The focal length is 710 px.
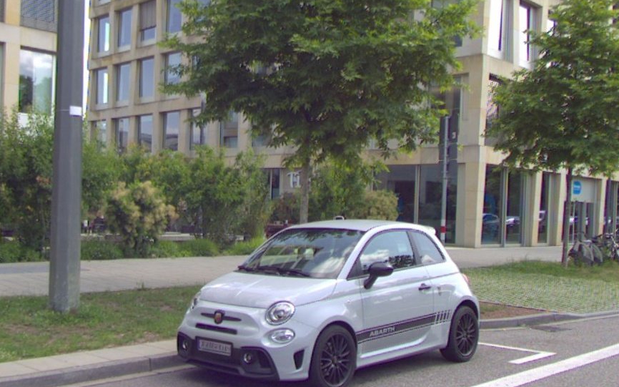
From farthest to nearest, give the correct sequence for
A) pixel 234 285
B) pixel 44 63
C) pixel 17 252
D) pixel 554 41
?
1. pixel 44 63
2. pixel 554 41
3. pixel 17 252
4. pixel 234 285

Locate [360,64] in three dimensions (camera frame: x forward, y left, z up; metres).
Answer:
(11.45, -0.75, 1.94)

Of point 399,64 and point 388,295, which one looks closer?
point 388,295

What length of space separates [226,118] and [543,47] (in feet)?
41.3

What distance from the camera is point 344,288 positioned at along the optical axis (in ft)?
21.6

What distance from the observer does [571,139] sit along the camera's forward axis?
21.4 metres

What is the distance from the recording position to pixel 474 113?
32977 mm

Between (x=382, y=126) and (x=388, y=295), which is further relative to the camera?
(x=382, y=126)

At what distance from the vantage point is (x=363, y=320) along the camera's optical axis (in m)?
6.66

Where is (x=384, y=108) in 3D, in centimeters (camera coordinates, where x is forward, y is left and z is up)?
(1173, -114, 131)

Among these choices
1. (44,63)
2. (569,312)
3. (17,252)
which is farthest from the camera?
(44,63)

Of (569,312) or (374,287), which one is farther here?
(569,312)

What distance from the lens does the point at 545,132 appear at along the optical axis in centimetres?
2218

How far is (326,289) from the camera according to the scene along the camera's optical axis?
21.1 feet

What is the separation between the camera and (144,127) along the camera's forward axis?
48.2 m

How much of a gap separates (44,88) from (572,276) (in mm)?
20174

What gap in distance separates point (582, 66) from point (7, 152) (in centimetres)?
1596

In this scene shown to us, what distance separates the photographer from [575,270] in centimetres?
2095

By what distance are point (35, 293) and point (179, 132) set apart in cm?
3431

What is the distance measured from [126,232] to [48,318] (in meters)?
8.85

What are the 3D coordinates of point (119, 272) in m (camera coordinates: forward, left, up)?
(13.96, 3.85, -1.55)

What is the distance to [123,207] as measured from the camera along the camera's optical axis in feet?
57.2

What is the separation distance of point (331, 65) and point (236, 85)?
1685mm
